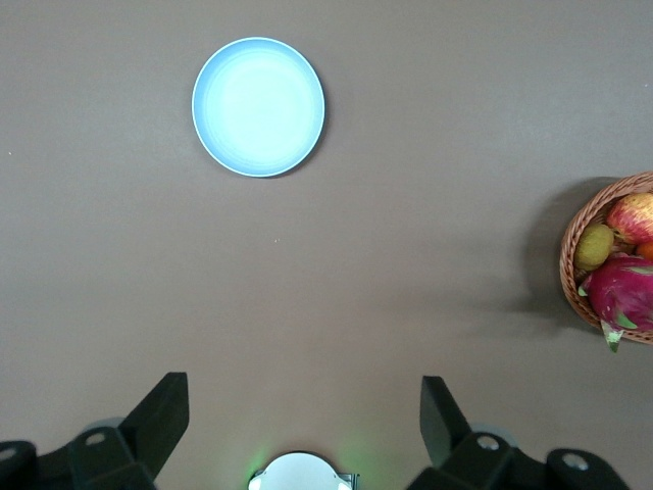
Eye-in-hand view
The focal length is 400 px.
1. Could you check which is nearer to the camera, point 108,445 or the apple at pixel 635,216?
Of point 108,445 and the apple at pixel 635,216, nearest the camera position is point 108,445.
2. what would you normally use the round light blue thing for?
it looks like a plate, so it's for serving or eating food.
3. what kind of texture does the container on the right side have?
woven wicker
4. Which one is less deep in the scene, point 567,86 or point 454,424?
Of point 567,86 and point 454,424, the lower depth value goes to point 454,424.
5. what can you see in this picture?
a blue plate, a basket of fruit, black gripper fingers and a white rounded device
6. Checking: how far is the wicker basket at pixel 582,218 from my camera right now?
The wicker basket at pixel 582,218 appears at a camera distance of 555 mm.
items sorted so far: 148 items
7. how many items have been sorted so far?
148 items have been sorted so far.
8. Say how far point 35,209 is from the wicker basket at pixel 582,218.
Measured in 3D, the distance from point 35,209 to the wicker basket at pixel 582,218 is 848 mm.
